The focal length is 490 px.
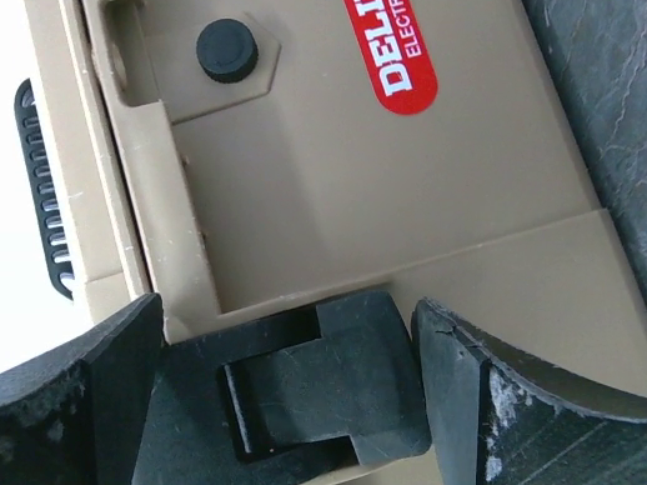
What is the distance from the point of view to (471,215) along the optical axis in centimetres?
19.1

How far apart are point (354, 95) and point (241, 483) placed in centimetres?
14.3

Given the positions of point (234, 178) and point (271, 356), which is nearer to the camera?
point (271, 356)

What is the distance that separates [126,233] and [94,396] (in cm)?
7.2

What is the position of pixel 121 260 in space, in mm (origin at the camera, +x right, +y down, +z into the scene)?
(-69, 6, 163)

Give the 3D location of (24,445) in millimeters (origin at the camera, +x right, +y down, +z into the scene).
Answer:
(-44, 30, 68)

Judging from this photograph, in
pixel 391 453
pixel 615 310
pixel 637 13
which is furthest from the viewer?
pixel 615 310

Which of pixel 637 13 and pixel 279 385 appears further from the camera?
pixel 637 13

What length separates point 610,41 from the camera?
0.178 meters

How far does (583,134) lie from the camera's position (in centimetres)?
20.8

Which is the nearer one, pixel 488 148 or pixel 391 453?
pixel 391 453

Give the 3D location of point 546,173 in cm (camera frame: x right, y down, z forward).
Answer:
(8.8, -2.7, 20.0)

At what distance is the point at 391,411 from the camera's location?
13.5 centimetres

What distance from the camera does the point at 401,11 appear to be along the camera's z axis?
0.203 metres

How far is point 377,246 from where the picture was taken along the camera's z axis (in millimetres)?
183

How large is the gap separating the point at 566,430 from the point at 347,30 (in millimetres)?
172

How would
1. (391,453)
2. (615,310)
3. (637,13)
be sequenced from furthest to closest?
(615,310)
(637,13)
(391,453)

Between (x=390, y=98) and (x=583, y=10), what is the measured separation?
2.97 inches

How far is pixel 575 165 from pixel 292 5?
13.0cm

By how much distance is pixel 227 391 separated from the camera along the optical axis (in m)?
0.138

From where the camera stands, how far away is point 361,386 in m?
0.137

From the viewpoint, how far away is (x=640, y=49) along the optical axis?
0.545 feet

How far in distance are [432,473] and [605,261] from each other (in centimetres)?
10.4
